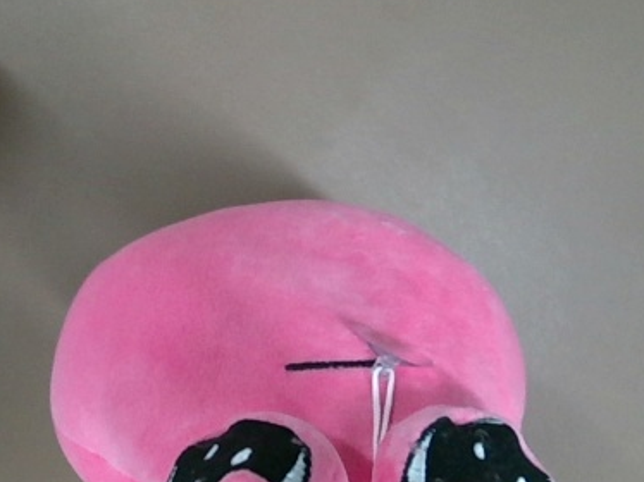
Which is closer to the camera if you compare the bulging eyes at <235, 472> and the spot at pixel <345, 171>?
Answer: bulging eyes at <235, 472>
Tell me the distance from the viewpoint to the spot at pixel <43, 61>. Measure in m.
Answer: 0.484
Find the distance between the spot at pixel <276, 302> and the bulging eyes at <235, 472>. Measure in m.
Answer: 0.076
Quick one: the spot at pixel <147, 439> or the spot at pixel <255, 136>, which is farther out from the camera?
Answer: spot at pixel <255, 136>
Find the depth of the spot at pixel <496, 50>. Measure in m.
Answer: 0.481
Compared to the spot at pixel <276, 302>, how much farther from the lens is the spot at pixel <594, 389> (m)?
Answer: 0.278
